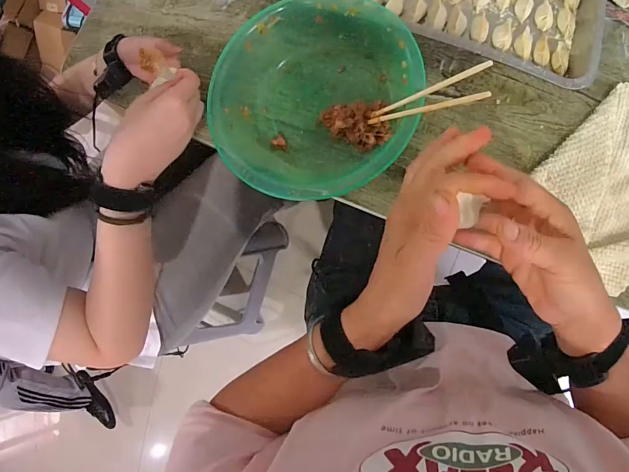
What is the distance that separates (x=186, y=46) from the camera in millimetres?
511

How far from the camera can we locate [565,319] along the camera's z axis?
9.49 inches

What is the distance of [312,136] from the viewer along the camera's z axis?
1.472 ft

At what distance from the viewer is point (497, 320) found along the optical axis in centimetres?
41.2

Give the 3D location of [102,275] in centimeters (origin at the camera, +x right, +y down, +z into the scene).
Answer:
(-21.1, 4.5, 33.8)

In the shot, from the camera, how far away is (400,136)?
357mm

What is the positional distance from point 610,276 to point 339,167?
0.349 metres

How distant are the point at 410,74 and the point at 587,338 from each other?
298 mm

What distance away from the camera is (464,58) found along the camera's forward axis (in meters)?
0.399

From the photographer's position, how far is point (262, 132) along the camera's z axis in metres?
0.455

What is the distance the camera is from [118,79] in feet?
1.587

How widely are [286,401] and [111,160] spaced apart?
0.254 meters

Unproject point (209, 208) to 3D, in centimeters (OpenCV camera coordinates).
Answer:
(-18.2, -4.4, 64.3)

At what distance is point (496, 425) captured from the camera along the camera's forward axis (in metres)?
0.229

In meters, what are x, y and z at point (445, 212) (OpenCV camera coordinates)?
(0.075, -0.012, 0.211)
